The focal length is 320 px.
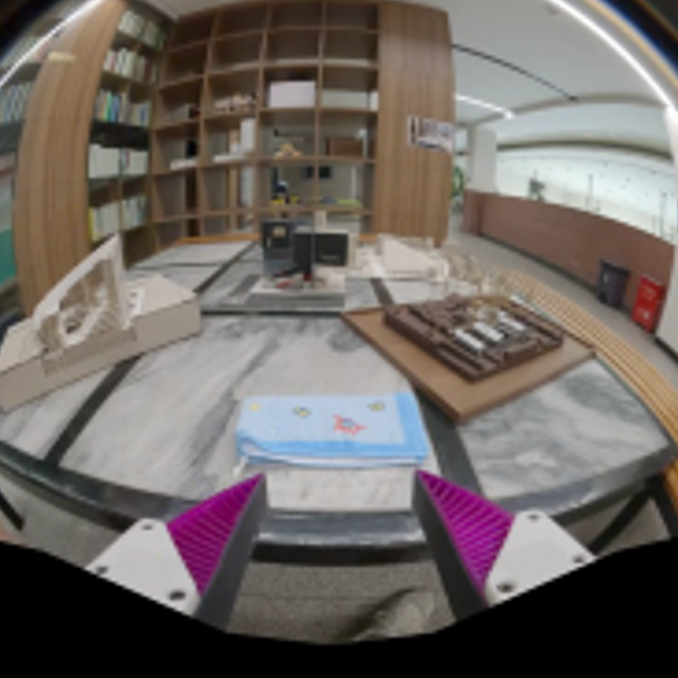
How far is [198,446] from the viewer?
1.307ft

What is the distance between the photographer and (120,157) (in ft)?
6.294

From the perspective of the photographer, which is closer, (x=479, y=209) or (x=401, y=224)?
(x=401, y=224)

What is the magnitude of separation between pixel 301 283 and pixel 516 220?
19.344 ft

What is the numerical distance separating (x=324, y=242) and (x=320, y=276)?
20.6 centimetres

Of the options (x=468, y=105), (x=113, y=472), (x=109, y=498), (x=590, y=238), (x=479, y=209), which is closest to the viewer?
(x=109, y=498)

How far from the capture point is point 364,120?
2734mm

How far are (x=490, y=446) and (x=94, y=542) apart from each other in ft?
4.026

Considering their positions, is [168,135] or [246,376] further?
[168,135]

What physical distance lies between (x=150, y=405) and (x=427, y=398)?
46.8 cm

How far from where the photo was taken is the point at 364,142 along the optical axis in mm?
3040

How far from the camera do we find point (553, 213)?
13.881ft

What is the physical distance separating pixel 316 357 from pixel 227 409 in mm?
218

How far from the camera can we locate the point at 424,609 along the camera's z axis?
45.7 cm

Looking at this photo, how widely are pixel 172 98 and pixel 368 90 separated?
6.919 feet

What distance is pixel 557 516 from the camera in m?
0.291

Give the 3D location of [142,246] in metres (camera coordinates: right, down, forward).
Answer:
(-2.007, -0.976, 2.796)

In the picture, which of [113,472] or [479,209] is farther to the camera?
[479,209]

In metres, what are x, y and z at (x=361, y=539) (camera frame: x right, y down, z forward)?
(0.025, 0.208, 0.292)

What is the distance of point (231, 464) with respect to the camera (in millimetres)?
377

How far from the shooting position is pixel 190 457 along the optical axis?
37.9 centimetres

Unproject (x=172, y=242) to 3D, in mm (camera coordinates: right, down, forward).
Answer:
(-1939, -1148, 3325)

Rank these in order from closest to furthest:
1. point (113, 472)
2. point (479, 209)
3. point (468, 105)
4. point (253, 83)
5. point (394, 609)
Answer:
1. point (113, 472)
2. point (394, 609)
3. point (253, 83)
4. point (468, 105)
5. point (479, 209)
